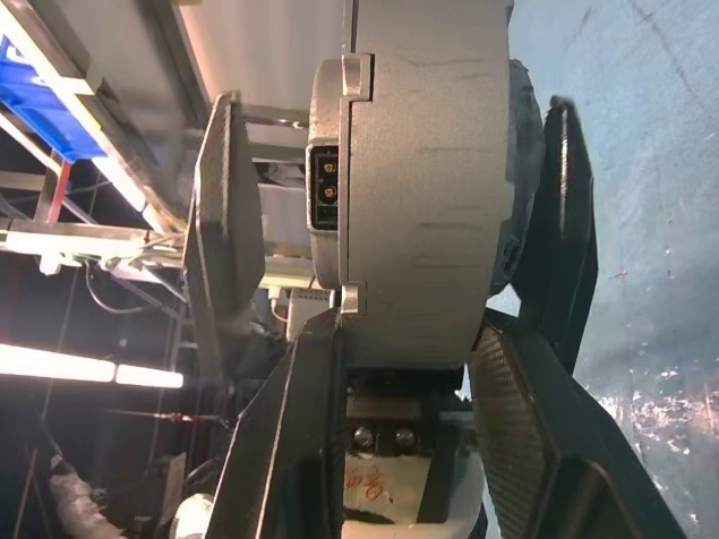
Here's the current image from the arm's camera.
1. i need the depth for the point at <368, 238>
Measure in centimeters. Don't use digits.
Seven centimetres
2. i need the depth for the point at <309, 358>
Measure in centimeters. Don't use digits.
Seven centimetres
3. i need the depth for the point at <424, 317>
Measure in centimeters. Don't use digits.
Eight centimetres
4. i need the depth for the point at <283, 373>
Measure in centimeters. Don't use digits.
Seven centimetres
